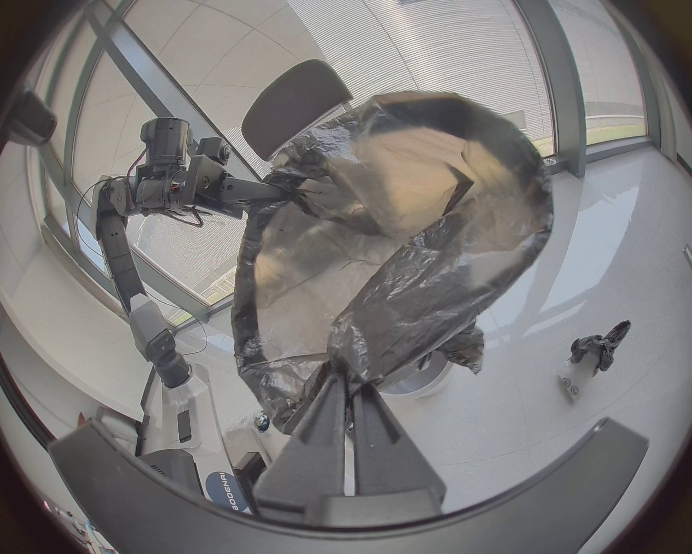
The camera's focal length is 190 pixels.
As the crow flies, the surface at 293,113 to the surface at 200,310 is 186.8 cm.
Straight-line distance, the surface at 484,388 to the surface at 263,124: 103.2 cm.
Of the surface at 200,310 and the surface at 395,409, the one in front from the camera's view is the surface at 395,409.
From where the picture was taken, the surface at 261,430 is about 31.2 cm away.
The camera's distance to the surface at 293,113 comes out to 47.6 cm.
